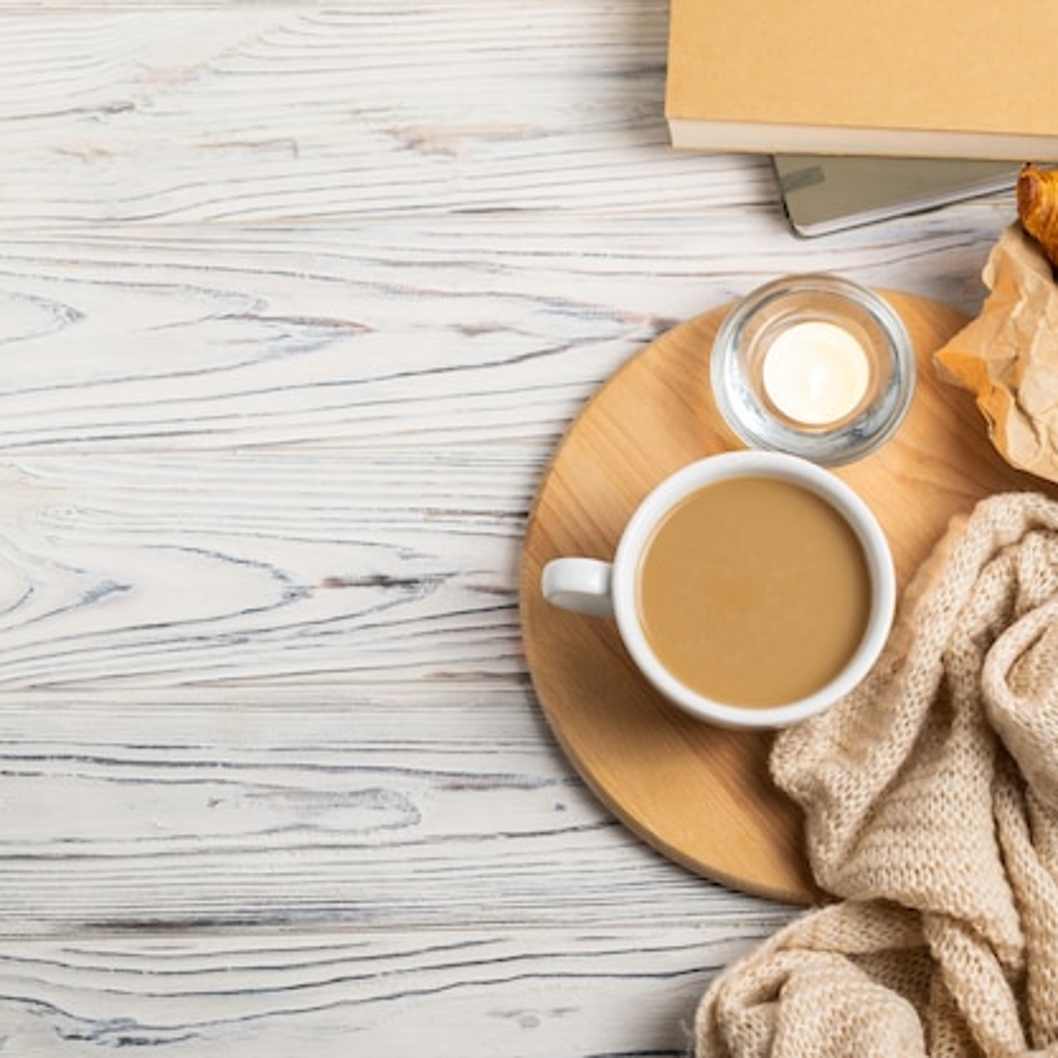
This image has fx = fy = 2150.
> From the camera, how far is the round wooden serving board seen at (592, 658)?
0.737 m
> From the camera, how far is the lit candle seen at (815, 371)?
0.749 m
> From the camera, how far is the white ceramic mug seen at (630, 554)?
0.684 m
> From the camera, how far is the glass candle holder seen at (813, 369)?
0.749 m
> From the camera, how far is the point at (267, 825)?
0.770 m
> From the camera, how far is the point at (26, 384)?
0.797 m
